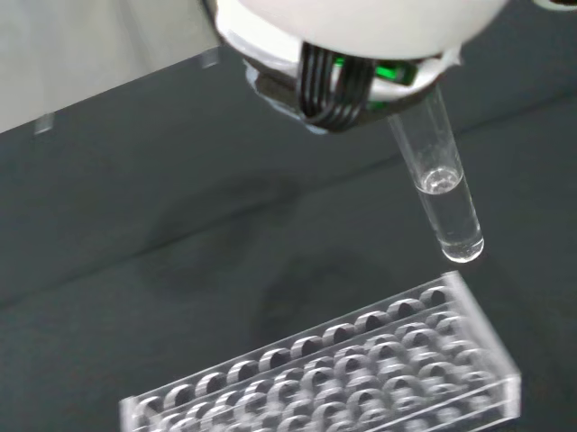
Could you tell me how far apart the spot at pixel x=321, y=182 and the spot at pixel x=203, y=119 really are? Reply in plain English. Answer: Measured point to point, the spot at pixel x=321, y=182 and the spot at pixel x=203, y=119 are 0.209 m apart.
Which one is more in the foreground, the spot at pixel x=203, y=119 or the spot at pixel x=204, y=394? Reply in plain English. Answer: Of the spot at pixel x=203, y=119 and the spot at pixel x=204, y=394, the shallower in depth is the spot at pixel x=204, y=394.
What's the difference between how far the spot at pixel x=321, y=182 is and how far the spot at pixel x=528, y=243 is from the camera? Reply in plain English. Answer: The depth gap between the spot at pixel x=528, y=243 and the farther spot at pixel x=321, y=182 is 0.109 m.
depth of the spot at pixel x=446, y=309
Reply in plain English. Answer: The range from the camera to the spot at pixel x=446, y=309 is 0.439 m.
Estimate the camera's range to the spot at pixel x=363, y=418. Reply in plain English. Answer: Relative to the camera, the spot at pixel x=363, y=418 sits at a depth of 0.396 m.
